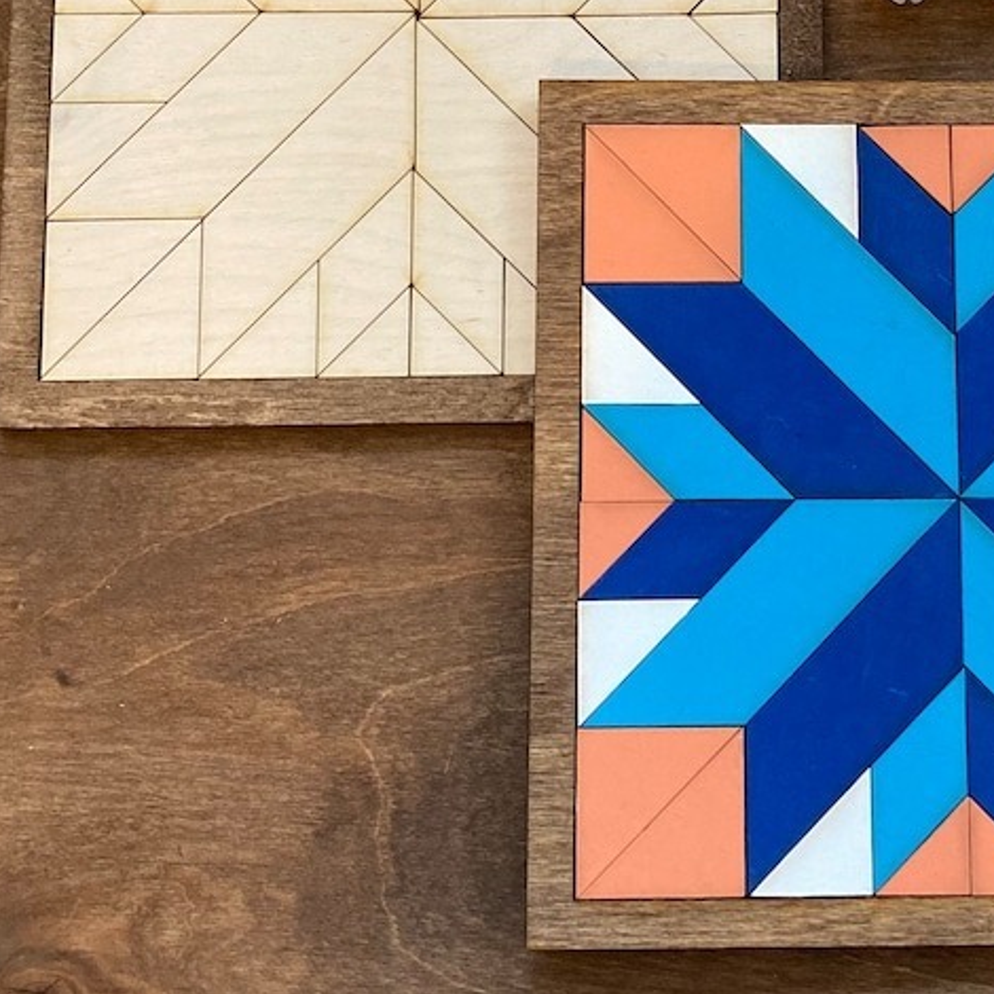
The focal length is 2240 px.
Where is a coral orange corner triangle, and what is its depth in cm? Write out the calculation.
Position in the image: (684, 838)
Endpoints: (627, 899), (743, 739)
Apparent size = √((743 − 627)² + (899 − 739)²) = 198 px
Physical size ≈ 5.1 cm
Distance from the camera = focal length × physical size / apparent size = 2240 × 5.1 / 198 = 57.7 cm
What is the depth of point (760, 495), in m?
0.588
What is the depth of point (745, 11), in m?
0.613
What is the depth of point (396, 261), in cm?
60.6
